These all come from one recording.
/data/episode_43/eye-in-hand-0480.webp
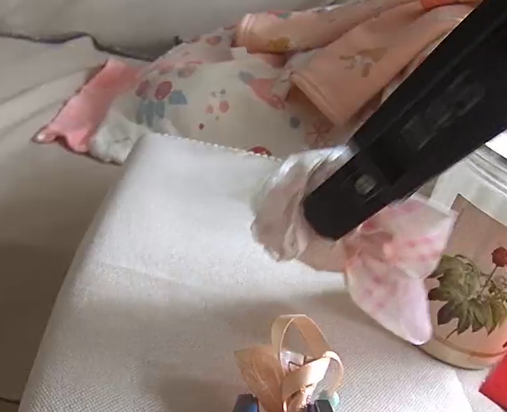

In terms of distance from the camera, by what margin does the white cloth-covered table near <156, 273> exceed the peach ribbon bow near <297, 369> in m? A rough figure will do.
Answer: 0.08m
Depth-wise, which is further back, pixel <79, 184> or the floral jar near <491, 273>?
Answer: pixel <79, 184>
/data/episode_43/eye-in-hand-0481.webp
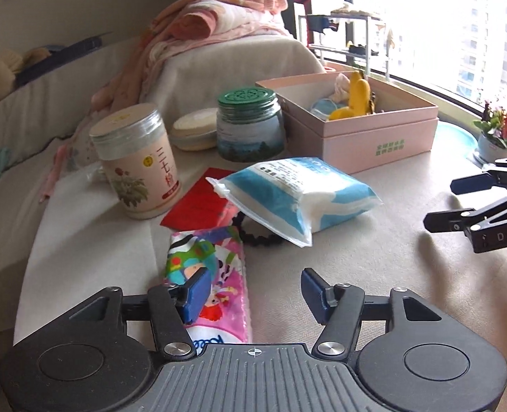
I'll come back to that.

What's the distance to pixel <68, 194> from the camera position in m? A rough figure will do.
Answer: 0.32m
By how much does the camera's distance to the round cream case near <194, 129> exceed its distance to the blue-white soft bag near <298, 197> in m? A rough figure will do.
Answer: 0.15m
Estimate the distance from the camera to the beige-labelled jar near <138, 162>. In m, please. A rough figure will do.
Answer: 0.22m
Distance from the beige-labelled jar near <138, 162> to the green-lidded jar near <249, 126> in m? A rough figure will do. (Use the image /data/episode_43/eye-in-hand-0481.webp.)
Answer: 0.12m
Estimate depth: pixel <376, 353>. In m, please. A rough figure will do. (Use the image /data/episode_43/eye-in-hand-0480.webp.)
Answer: 0.22m
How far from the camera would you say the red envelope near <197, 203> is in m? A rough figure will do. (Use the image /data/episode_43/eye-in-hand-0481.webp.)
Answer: 0.26m
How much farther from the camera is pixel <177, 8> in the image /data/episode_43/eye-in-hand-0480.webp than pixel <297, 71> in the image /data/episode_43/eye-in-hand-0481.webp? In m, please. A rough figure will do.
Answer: 0.45m
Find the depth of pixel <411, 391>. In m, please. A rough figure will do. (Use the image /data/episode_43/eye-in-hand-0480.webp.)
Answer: 0.20m
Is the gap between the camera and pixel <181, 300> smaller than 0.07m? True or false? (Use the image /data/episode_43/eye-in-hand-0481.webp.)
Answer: false
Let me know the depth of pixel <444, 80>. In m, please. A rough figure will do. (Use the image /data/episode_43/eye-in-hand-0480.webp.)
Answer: 0.08m
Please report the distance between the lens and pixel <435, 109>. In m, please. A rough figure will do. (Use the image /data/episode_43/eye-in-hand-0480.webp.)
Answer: 0.08m
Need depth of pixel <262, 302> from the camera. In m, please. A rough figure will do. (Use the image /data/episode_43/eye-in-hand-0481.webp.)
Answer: 0.17m
